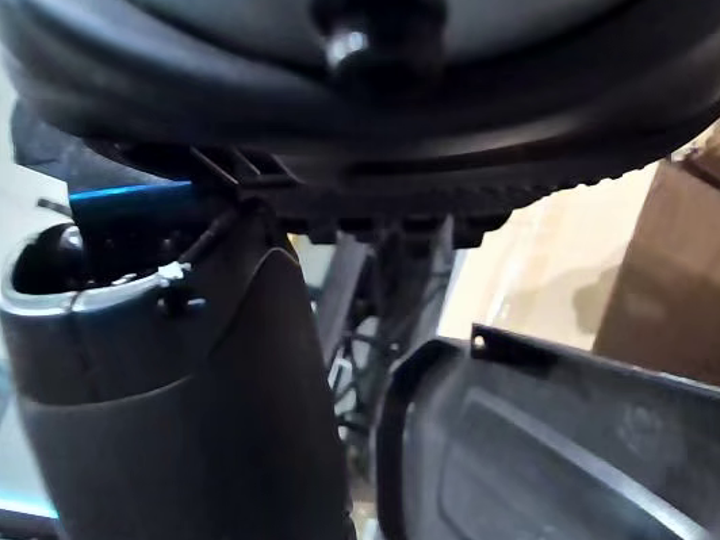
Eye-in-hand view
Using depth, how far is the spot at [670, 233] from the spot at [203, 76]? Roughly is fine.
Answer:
The distance is about 22 cm.
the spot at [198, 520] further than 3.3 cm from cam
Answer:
yes
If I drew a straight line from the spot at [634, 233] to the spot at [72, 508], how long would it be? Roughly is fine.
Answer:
Looks like 23 cm.
